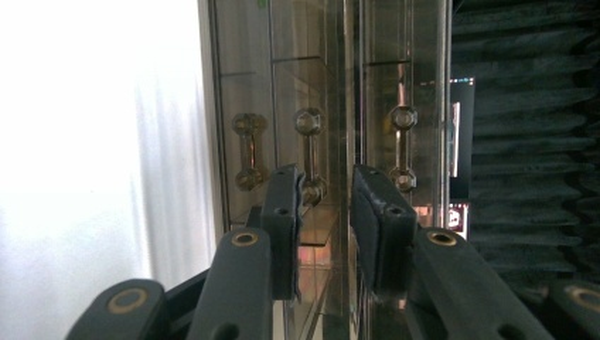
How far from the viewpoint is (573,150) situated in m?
1.795

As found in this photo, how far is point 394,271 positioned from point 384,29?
0.086 meters

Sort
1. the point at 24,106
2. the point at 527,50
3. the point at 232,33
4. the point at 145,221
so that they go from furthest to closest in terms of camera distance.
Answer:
1. the point at 527,50
2. the point at 232,33
3. the point at 145,221
4. the point at 24,106

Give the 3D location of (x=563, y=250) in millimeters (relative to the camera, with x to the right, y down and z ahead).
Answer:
(1615, 490, 1864)

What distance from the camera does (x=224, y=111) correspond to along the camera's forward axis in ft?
0.468

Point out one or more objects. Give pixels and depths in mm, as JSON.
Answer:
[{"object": "drawer handle", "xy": [309, 155], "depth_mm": 122}]

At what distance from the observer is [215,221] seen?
140mm

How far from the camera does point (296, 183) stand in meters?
0.097

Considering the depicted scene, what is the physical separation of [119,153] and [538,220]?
2.377 meters

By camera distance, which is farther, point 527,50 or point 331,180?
point 527,50

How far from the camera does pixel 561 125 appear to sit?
70.71 inches

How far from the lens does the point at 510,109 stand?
184.9cm

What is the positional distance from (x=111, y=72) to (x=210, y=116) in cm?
5.3

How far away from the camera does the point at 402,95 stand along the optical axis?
11.8 centimetres

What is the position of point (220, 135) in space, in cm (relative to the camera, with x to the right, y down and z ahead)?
(-3.7, -1.6, 14.5)

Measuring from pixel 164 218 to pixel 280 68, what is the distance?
7.2cm

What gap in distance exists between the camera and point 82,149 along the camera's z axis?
0.081m

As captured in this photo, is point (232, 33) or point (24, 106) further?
point (232, 33)
